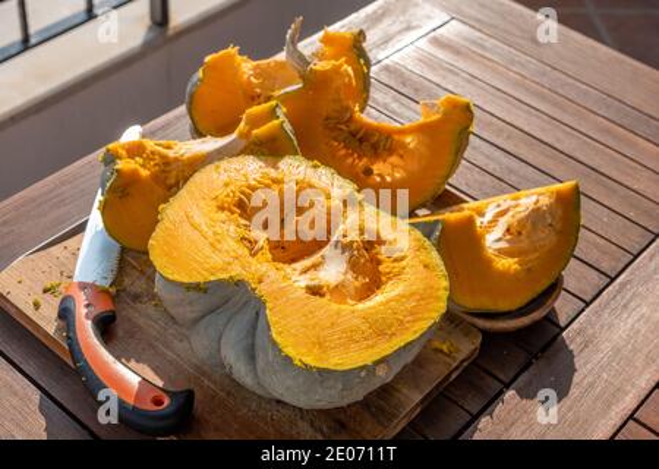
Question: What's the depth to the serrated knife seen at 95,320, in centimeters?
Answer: 145.7 cm

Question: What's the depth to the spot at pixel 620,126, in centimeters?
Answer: 185.6 cm

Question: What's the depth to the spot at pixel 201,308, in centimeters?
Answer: 141.6 cm

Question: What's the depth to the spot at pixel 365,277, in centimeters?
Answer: 140.3 cm

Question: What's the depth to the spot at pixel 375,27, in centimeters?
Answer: 194.7 cm

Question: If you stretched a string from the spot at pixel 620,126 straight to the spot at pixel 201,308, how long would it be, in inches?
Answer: 27.2 in

